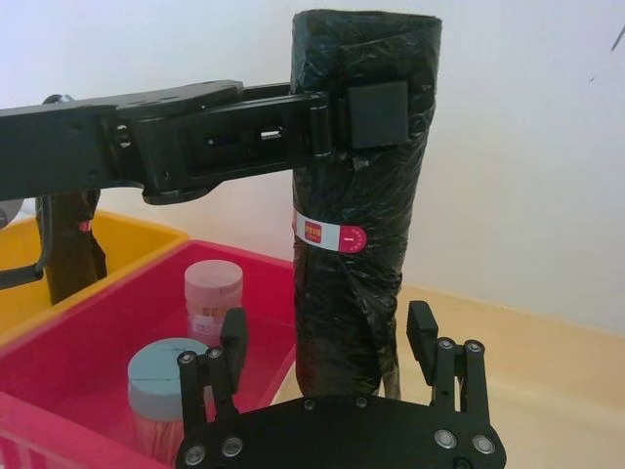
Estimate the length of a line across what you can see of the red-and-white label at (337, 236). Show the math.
Real size: about 2.7 cm
Endpoints: (294, 226), (365, 243)
Apparent size = sqrt((365 - 294)^2 + (243 - 226)^2) = 73 px
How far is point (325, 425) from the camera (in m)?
0.11
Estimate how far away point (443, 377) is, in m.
0.14
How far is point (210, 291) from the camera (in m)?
0.31
